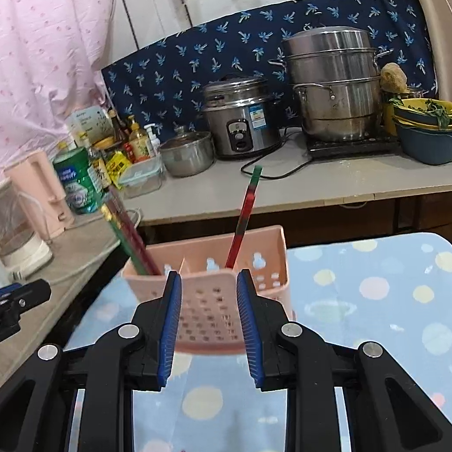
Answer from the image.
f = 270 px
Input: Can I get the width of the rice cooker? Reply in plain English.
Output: That'd be about 21.6 cm.
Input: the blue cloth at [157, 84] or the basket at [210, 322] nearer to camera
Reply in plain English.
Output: Going with the basket.
